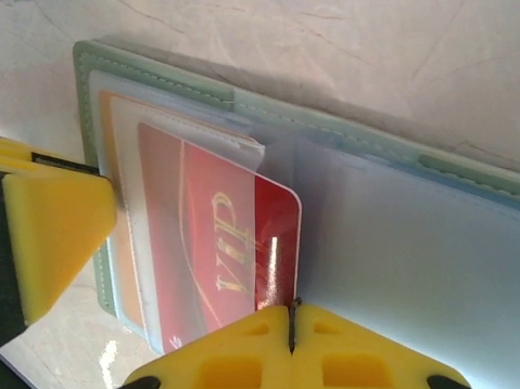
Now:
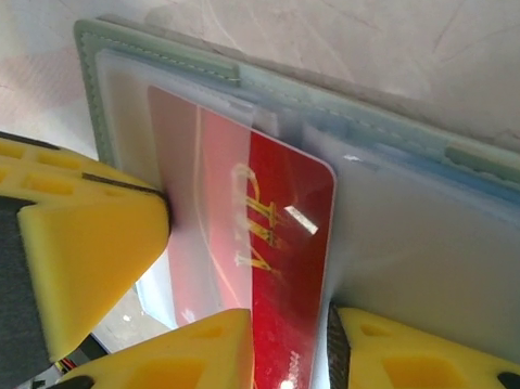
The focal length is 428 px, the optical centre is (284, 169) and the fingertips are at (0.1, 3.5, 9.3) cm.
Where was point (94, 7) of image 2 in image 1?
[93, 31]
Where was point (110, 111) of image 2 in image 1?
[98, 126]
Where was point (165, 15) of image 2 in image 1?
[170, 42]
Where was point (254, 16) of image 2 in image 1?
[260, 48]
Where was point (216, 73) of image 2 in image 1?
[212, 95]
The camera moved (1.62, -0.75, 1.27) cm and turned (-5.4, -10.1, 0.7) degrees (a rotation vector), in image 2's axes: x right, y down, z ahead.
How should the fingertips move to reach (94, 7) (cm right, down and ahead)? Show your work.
Match in image 1: (93, 31)
Lens distortion: small
Without the rotation = (93, 31) rotated by (5.4, 10.1, -0.7) degrees = (171, -3)
Parallax in x = 171 - 94 = 77 px
Pixels from centre = 171 - 284 = -113 px
Depth = (focal length * move right - pixels from centre * move ahead) / parallax = (428 * 1.62 - (-113) * 1.27) / 77 = (693.36 - (-143.51)) / 77 = 836.87 / 77 = 10.9 cm
Right of the camera = (x - centre x) * depth / focal length = (94 - 284) * 10.9 / 428 = -4.8 cm
Down from the camera = (y - centre y) * depth / focal length = (7 - 169) * 10.9 / 428 = -4.1 cm
From the fingertips = (right, down, depth) - fingertips = (-4.8, -4.1, 10.9) - (0.1, 3.5, 9.3) = (-4.9, -7.6, 1.6) cm
Between the fingers? no
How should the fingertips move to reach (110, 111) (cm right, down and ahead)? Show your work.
Match in image 1: (98, 126)
Lens distortion: small
Without the rotation = (98, 126) rotated by (5.4, 10.1, -0.7) degrees = (180, 90)
Parallax in x = 180 - 110 = 70 px
Pixels from centre = 180 - 284 = -104 px
Depth = (focal length * move right - pixels from centre * move ahead) / parallax = (428 * 1.62 - (-104) * 1.27) / 70 = (693.36 - (-132.08)) / 70 = 825.44 / 70 = 11.8 cm
Right of the camera = (x - centre x) * depth / focal length = (110 - 284) * 11.8 / 428 = -4.8 cm
Down from the camera = (y - centre y) * depth / focal length = (111 - 169) * 11.8 / 428 = -1.6 cm
From the fingertips = (right, down, depth) - fingertips = (-4.8, -1.6, 11.8) - (0.1, 3.5, 9.3) = (-4.9, -5.1, 2.5) cm
Between the fingers? no
